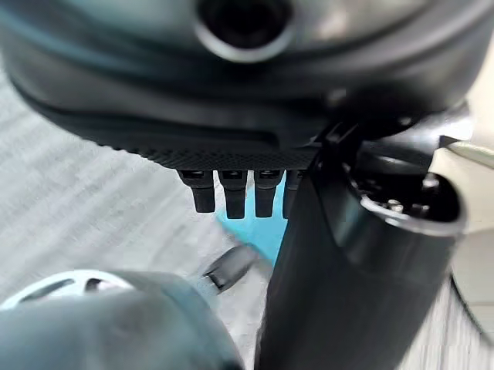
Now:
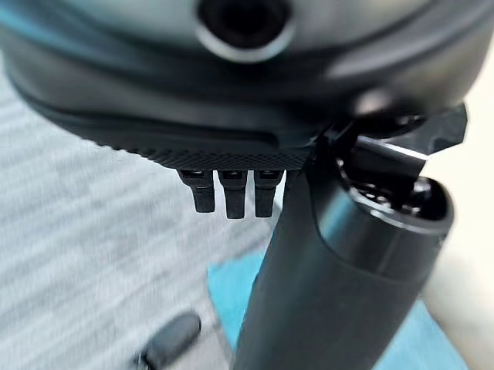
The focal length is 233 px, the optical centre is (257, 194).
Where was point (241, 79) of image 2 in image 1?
on the gripper
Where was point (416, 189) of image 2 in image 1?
on the gripper
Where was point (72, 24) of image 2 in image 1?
on the gripper
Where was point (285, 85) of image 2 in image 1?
on the gripper
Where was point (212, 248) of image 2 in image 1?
hidden
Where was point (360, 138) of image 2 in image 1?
moved
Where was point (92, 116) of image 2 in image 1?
on the gripper
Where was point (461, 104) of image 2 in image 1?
on the gripper
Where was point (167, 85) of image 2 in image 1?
on the gripper
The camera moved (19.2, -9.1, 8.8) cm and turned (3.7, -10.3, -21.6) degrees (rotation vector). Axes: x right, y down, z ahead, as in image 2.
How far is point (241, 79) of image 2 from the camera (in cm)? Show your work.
In image 1: it moves with the camera, so can't triangulate
Depth by eye ≈ 5.0 cm
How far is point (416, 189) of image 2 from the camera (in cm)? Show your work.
In image 1: it moves with the camera, so can't triangulate
Depth by eye ≈ 6.5 cm
